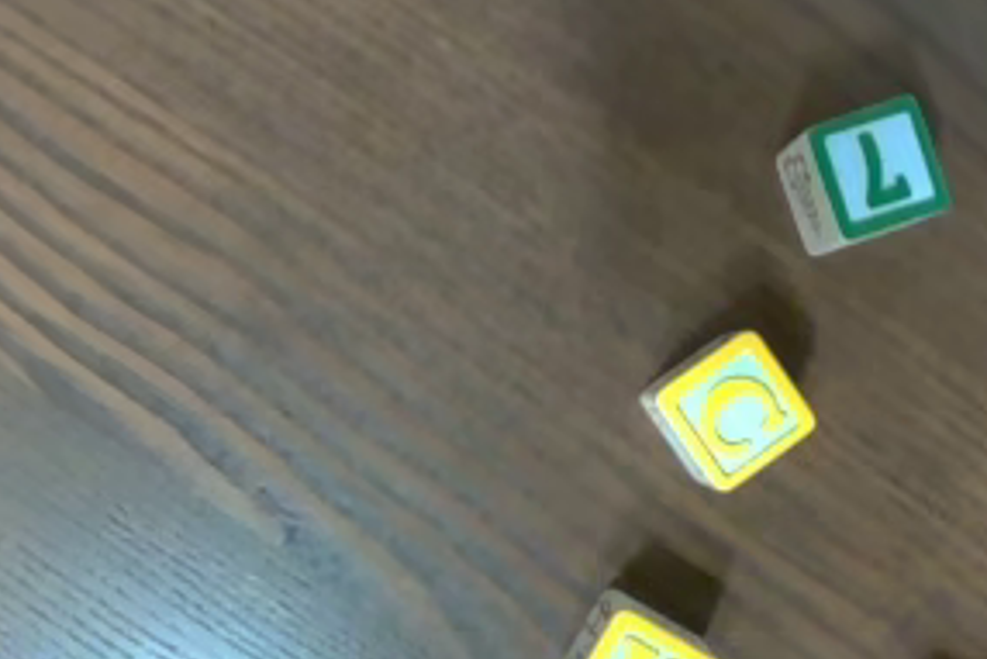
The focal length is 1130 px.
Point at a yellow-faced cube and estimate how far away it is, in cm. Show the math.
Location: (729, 408)
Edges: (673, 449), (784, 373)
Size in the image = sqrt((784 - 673)^2 + (449 - 373)^2) = 135 px
True size ≈ 3.3 cm
Depth = focal length * true size / size in the image = 1130 * 3.3 / 135 = 27.6 cm
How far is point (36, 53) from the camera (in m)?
0.297
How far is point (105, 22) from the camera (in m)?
0.298
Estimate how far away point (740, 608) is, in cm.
30.4
